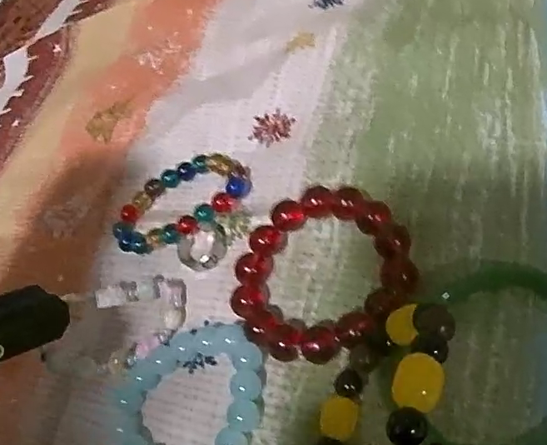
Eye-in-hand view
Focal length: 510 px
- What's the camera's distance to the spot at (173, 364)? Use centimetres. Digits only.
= 20.2
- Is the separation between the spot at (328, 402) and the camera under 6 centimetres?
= no
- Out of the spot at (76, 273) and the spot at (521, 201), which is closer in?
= spot at (521, 201)
